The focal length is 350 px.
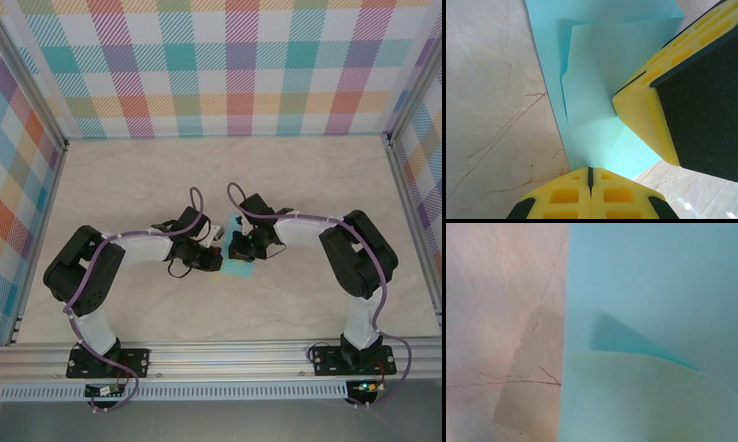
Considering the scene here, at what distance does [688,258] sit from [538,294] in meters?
0.04

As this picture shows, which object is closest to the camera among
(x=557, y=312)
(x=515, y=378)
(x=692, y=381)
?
(x=692, y=381)

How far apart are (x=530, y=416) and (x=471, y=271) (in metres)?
0.05

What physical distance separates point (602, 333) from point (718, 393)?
0.03m

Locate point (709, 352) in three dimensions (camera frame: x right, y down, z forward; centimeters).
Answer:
(2.3, 0.4, 6.7)

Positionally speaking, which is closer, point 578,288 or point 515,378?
point 578,288

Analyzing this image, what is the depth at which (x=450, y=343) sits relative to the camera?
132 mm

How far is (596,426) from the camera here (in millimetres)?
93

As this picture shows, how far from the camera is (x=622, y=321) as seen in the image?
79 mm

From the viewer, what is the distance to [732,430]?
6.6cm

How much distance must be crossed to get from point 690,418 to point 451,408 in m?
0.11

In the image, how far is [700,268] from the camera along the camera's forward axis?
6.4cm

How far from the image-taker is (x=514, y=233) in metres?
0.09

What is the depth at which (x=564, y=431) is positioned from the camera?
0.342ft

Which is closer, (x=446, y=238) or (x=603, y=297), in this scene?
(x=603, y=297)

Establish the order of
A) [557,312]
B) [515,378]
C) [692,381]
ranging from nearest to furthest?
1. [692,381]
2. [557,312]
3. [515,378]

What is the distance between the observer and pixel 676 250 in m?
0.07

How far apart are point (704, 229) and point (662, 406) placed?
38 millimetres

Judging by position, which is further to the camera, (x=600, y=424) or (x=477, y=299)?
(x=477, y=299)

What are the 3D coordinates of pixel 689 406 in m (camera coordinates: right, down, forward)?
(0.020, 0.016, 0.071)

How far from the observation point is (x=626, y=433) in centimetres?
8.6

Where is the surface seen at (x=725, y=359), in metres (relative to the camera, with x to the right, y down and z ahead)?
(0.026, 0.005, 0.065)
